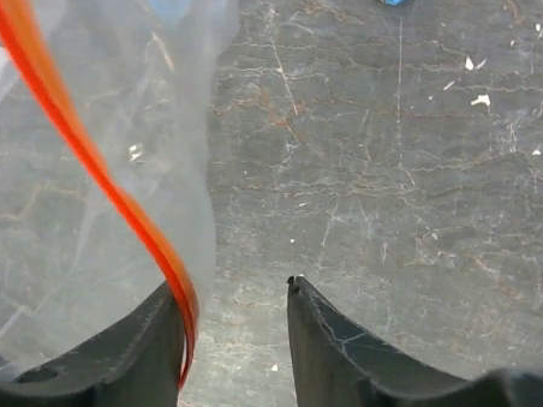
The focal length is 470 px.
pixel (285, 205) → pixel (184, 190) length (centimetres) ... 8.5
pixel (167, 94) distance from viewpoint (centimetres) ... 37.6
sensor-to-pixel (285, 205) distance (centimetres) ... 34.7
pixel (91, 191) camera range (centimetres) ... 40.0
